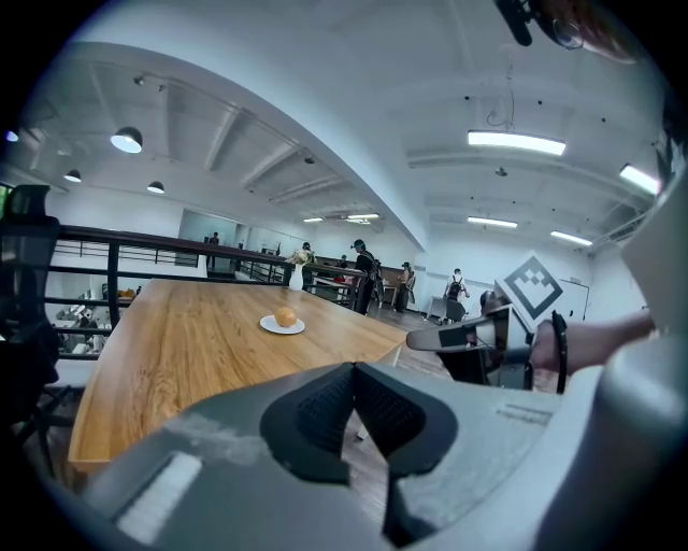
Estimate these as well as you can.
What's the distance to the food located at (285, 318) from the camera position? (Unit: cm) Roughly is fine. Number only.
51
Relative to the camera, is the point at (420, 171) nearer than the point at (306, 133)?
no
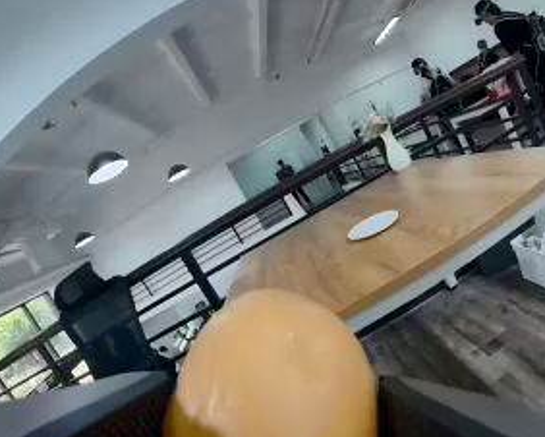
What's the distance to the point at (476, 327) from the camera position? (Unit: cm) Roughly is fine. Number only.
113
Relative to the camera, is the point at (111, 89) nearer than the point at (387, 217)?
no
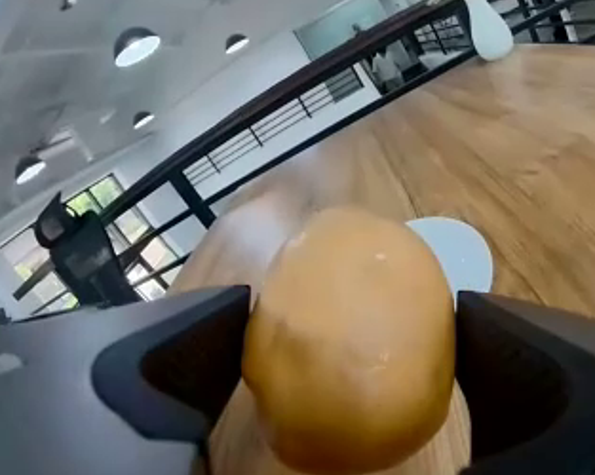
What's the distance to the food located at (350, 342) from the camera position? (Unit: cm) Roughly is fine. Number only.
7
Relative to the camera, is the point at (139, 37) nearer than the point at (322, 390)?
no
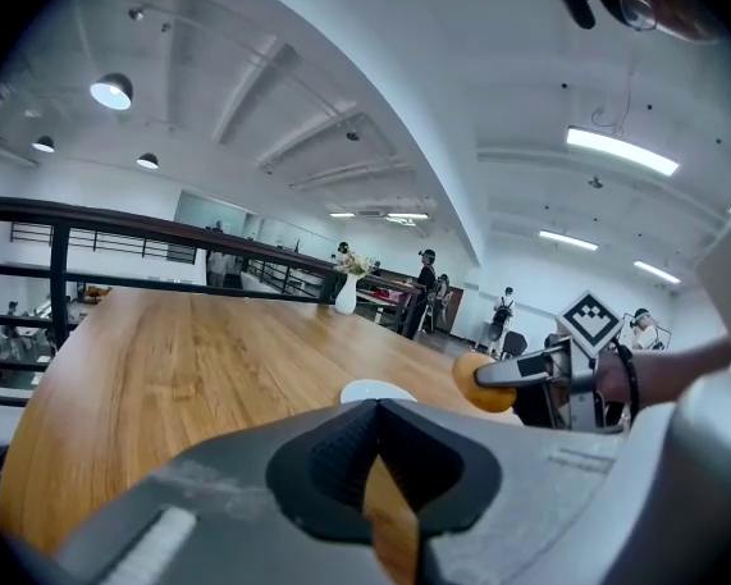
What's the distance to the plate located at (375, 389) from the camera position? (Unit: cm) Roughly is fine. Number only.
36
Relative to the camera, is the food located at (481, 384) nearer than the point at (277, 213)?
yes
